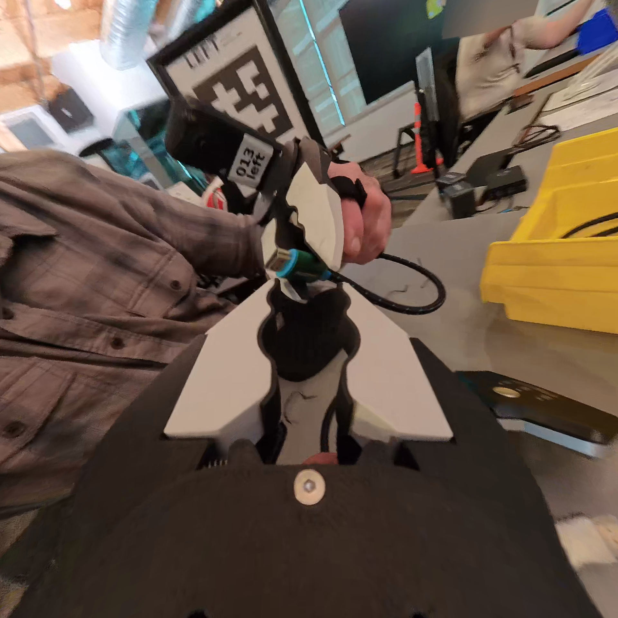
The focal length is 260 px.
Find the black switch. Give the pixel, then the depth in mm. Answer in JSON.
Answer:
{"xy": [535, 411], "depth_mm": 157}

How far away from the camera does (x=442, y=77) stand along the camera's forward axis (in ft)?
5.255

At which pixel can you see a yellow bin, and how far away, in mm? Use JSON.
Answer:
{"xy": [552, 267], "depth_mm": 200}

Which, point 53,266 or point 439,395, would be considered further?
point 53,266

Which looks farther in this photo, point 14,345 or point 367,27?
point 367,27

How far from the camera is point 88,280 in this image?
0.289 meters

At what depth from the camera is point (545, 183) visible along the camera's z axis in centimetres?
31.7

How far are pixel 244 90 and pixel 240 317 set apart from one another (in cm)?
63.0

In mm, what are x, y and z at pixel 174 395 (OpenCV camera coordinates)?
(-37, 24, 71)

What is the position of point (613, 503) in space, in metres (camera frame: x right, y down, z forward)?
(0.179, 0.114, 0.153)

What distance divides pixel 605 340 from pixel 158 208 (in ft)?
1.744

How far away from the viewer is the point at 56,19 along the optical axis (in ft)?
10.123

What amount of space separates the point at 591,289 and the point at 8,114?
5940 mm

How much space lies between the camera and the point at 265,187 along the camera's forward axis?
0.238m

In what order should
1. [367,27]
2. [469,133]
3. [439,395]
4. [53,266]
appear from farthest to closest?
[367,27]
[469,133]
[53,266]
[439,395]

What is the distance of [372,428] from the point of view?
0.068 metres

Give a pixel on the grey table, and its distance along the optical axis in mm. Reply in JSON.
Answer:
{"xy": [431, 338], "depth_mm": 303}

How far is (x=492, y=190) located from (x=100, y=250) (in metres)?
0.738

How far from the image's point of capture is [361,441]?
75mm

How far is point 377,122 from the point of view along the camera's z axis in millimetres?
4611
